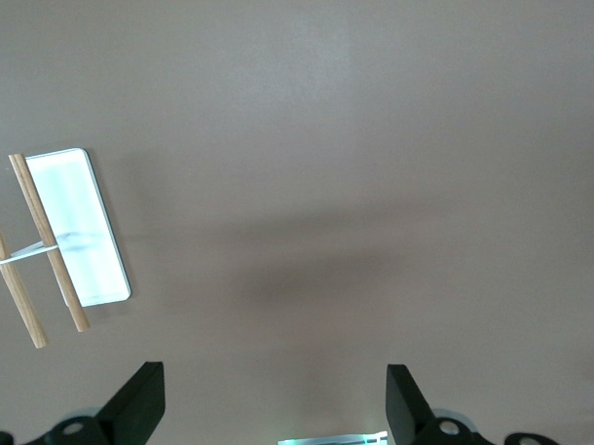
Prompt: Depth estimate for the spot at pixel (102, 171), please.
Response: ~55.4 cm

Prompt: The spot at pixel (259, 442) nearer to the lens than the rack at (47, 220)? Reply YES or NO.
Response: NO

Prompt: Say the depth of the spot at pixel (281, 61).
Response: ~51.1 cm

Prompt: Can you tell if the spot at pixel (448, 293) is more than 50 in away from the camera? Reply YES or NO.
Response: NO

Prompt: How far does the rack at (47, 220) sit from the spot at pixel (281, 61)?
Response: ~36.4 cm

